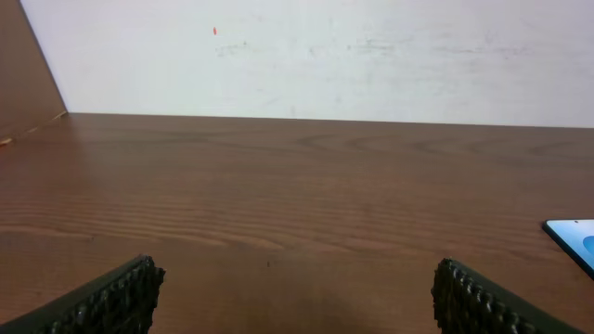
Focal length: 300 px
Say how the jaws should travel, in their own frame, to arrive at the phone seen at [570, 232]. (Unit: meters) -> right: 0.299 meters, then down: 0.137 meters, then forward: 0.194 meters
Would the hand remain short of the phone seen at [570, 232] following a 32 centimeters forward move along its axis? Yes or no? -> no
